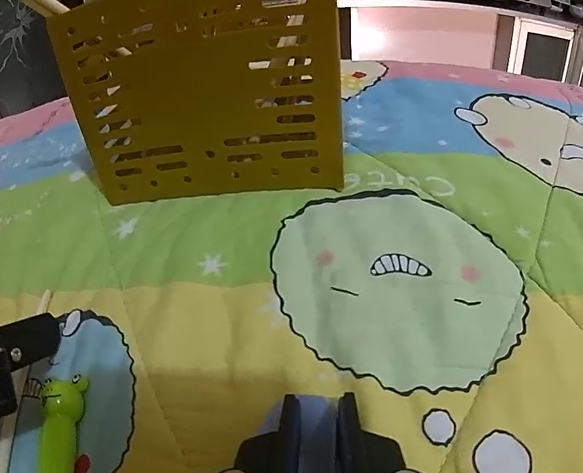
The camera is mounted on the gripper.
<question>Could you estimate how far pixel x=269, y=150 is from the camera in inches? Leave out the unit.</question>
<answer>8.3</answer>
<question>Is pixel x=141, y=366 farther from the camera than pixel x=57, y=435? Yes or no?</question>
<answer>Yes.</answer>
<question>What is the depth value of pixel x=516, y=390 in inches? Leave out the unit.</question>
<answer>4.6</answer>
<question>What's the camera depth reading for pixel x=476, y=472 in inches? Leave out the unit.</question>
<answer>3.9</answer>
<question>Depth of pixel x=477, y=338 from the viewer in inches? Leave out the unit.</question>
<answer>5.4</answer>
